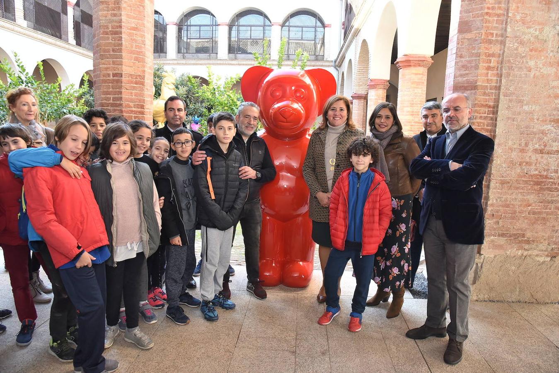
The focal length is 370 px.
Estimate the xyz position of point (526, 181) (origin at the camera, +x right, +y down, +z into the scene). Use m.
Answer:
(2.40, -0.05, 3.59)

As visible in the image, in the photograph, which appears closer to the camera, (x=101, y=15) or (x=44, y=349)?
(x=44, y=349)

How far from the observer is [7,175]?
8.21 feet

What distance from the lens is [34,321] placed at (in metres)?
2.73

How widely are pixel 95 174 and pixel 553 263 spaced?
422cm

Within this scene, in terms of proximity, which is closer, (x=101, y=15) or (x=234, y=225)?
(x=234, y=225)

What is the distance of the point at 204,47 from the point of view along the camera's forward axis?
2394cm

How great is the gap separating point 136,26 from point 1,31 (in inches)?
552

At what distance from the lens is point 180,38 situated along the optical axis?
936 inches

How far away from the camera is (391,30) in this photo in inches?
417

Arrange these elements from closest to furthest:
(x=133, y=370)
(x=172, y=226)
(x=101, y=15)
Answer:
(x=133, y=370), (x=172, y=226), (x=101, y=15)

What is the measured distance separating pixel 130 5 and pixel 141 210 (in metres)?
3.08

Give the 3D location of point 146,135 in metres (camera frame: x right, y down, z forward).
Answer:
(-1.02, -0.39, 2.84)

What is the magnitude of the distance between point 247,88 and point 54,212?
2.28m

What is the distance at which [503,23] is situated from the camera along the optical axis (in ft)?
11.3

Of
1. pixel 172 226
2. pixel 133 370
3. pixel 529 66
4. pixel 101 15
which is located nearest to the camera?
pixel 133 370

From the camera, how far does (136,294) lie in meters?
2.61

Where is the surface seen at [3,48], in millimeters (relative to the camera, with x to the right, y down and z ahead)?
(-10805, -5411, 14445)

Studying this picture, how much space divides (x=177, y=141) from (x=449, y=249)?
218 cm

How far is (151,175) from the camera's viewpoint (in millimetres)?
2578

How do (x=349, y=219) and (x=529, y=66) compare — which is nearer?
(x=349, y=219)

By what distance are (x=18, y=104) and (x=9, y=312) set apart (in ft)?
5.59

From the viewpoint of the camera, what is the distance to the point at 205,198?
287 centimetres
